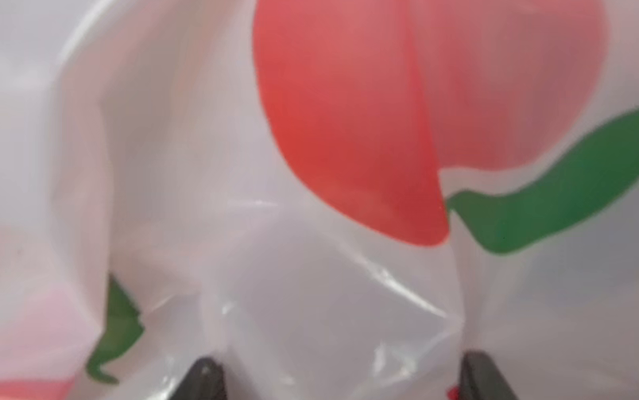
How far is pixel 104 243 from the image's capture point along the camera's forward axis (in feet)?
0.293

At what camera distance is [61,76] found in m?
0.072

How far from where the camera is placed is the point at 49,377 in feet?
0.320

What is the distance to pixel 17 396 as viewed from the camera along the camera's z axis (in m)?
0.099

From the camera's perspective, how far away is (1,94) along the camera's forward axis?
0.074m

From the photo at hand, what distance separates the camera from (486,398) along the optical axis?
8.8 centimetres

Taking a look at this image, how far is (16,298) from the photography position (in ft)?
0.313
